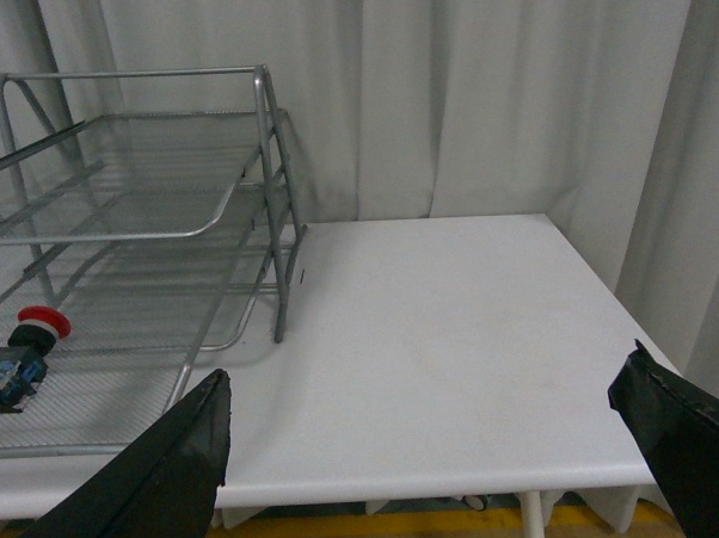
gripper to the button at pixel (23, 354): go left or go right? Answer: Confirmed: left.
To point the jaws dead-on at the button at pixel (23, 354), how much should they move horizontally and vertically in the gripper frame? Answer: Go 0.296 meters to the left and 0.192 meters down.
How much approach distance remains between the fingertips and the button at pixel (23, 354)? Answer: About 0.225 meters.
